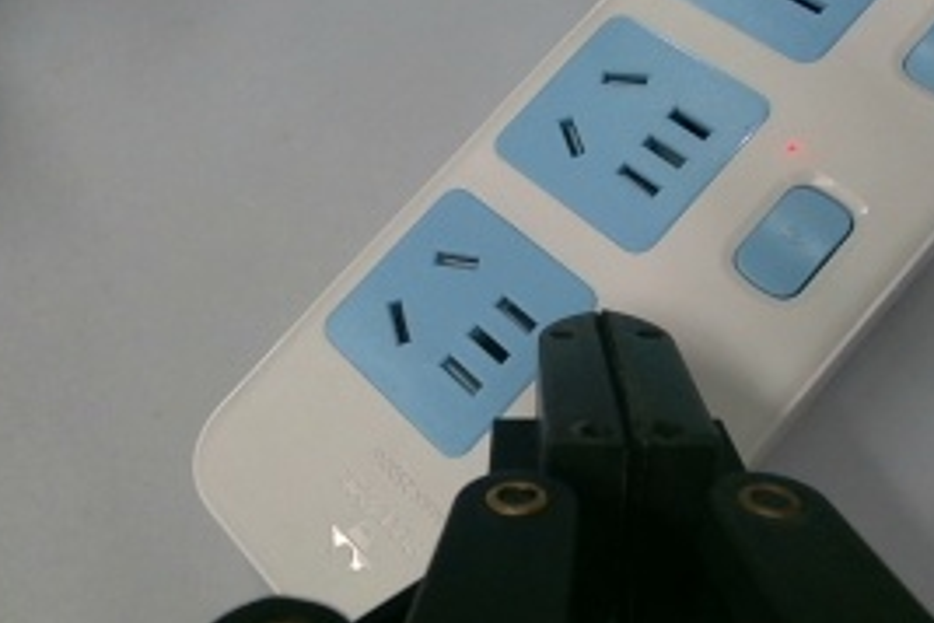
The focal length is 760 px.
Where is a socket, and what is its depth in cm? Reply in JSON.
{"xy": [460, 323], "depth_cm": 12.1}
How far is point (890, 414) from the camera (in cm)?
13.0
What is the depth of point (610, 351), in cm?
9.0
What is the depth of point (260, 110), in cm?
18.4
